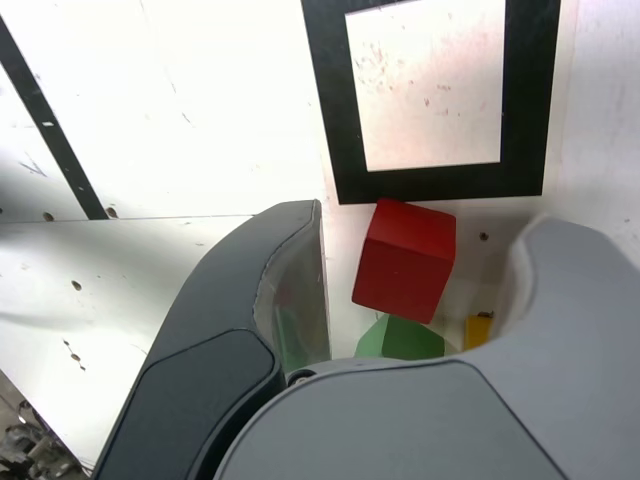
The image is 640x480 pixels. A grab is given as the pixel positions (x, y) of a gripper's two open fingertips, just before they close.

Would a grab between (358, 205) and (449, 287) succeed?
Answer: Yes

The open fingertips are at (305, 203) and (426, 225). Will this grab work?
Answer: No

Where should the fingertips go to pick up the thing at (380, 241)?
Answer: [[347, 233], [466, 263]]

